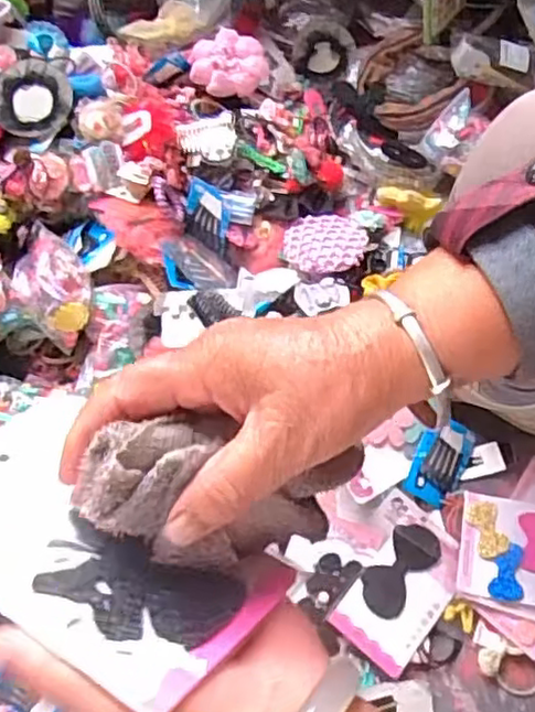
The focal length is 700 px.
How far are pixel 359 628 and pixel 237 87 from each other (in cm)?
64.8

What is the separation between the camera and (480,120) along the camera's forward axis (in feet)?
2.729

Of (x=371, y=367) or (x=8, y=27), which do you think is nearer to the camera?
(x=371, y=367)

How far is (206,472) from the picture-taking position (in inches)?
10.38

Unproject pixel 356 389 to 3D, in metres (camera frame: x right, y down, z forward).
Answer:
(0.034, 0.011, 0.260)

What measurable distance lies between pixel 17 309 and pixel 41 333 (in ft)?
0.129

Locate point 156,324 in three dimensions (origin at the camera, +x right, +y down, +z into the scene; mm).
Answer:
(-125, -41, 836)

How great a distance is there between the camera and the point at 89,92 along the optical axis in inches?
35.02

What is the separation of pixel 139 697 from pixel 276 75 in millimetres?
871

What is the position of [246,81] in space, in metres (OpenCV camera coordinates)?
(-0.027, -0.361, 0.886)

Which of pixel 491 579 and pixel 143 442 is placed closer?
pixel 143 442

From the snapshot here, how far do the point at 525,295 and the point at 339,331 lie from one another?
0.075 meters

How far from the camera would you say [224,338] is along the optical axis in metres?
0.270

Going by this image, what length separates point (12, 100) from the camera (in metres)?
0.862

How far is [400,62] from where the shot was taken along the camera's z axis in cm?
87.9

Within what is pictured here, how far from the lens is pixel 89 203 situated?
85.4 cm

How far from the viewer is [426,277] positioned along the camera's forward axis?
27.8cm

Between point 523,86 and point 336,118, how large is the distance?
0.834 ft

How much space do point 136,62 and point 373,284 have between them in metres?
0.463

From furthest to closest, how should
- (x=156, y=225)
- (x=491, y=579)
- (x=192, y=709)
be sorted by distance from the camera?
(x=156, y=225) → (x=491, y=579) → (x=192, y=709)

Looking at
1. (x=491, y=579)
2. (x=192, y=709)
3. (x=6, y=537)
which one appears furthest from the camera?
(x=491, y=579)

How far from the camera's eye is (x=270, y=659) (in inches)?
10.90

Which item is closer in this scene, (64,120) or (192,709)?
(192,709)
